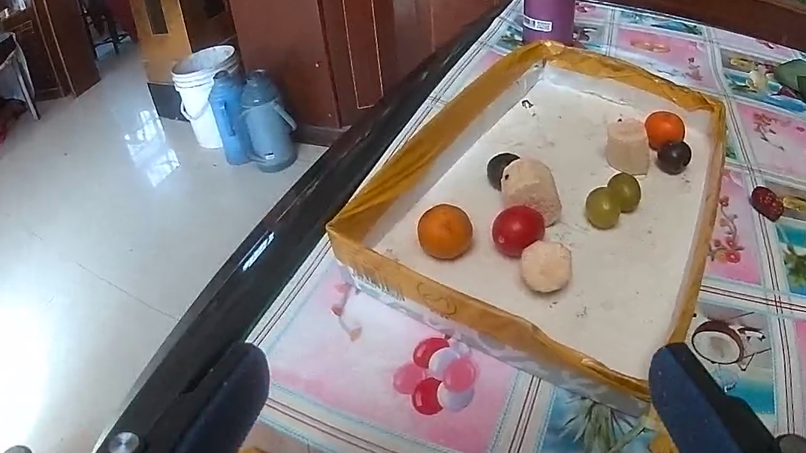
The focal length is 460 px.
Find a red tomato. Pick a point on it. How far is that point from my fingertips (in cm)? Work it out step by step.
Where the fingertips would meet: at (456, 333), depth ~ 13.1 cm
Red tomato: at (520, 225), depth ~ 26.1 cm
Ahead = object depth - fingertip depth = 26.1 - 13.1 = 13.0 cm
Right of the fingertips ~ 3.7 cm
Down from the fingertips ~ -2.7 cm
Distance = sqrt(ahead**2 + right**2 + down**2) = sqrt(13.0**2 + 3.7**2 + (-2.7)**2) = 13.8 cm
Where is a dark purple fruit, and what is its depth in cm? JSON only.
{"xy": [674, 154], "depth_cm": 32.1}
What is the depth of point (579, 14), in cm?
60.2
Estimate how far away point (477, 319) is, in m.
0.207
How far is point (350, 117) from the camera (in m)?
1.647
